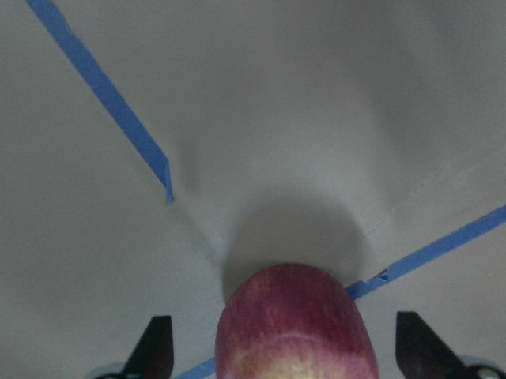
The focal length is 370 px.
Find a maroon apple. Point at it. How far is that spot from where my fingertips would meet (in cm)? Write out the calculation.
Where the fingertips would meet: at (282, 322), depth ≈ 16.0 cm
Maroon apple: at (290, 324), depth ≈ 15.6 cm
Ahead = object depth - fingertip depth = 15.6 - 16.0 = -0.4 cm
Right of the fingertips ≈ 0.3 cm
Down from the fingertips ≈ -0.1 cm
Total distance = √(ahead² + right² + down²) = √((-0.4)² + 0.3² + (-0.1)²) = 0.5 cm
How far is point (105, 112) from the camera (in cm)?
17.0
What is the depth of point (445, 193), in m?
0.183
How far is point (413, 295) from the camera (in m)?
0.203
